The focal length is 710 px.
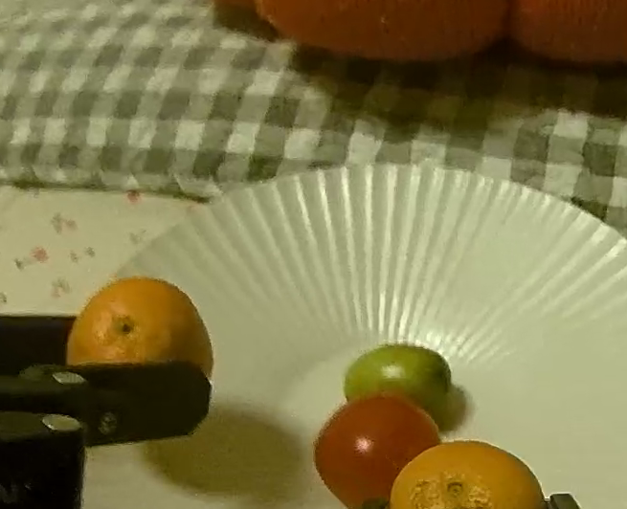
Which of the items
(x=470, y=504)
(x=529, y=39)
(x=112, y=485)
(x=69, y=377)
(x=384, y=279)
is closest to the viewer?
(x=470, y=504)

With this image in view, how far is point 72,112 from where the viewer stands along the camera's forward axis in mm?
394

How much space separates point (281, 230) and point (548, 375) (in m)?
0.12

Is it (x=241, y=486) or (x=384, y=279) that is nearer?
(x=241, y=486)

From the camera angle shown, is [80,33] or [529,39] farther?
[80,33]

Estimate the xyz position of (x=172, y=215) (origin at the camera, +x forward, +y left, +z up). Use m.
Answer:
(0.358, 0.072, 0.020)

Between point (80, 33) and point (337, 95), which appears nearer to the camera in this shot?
point (337, 95)

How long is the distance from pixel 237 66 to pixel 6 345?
0.23 meters

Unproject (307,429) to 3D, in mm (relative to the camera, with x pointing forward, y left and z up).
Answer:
(240, 3, -59)

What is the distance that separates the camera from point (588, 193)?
29.4 cm

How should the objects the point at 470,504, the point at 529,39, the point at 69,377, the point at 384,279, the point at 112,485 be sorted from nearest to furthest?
the point at 470,504 → the point at 69,377 → the point at 112,485 → the point at 384,279 → the point at 529,39

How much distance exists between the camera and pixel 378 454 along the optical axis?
196 mm

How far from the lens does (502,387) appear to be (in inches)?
9.37

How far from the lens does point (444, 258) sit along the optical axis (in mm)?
276

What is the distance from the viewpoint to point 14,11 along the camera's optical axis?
0.49 metres

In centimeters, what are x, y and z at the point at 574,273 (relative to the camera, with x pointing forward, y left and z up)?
(24.8, -9.5, -0.6)

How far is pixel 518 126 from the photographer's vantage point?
1.054 feet

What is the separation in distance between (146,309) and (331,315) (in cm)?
10.3

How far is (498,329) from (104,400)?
153 mm

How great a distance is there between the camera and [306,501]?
0.699 feet

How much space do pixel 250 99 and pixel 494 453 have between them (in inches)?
10.54

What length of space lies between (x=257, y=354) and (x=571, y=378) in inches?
4.42

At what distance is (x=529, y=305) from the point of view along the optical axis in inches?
9.92
